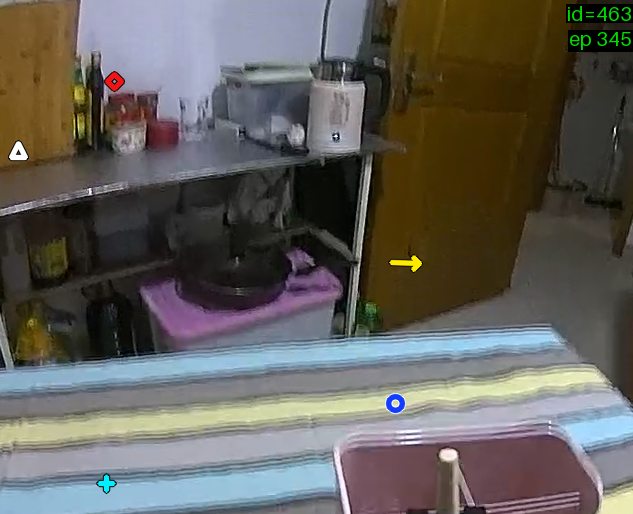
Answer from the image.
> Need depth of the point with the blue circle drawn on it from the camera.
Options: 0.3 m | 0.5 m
0.5 m
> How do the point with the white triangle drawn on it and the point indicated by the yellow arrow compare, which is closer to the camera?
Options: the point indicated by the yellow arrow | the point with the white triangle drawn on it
the point with the white triangle drawn on it
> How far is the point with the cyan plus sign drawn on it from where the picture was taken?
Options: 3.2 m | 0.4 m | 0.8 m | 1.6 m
0.4 m
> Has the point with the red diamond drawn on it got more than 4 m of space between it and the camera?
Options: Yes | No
No
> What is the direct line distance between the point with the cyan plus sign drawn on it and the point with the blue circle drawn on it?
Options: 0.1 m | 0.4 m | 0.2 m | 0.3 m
0.3 m
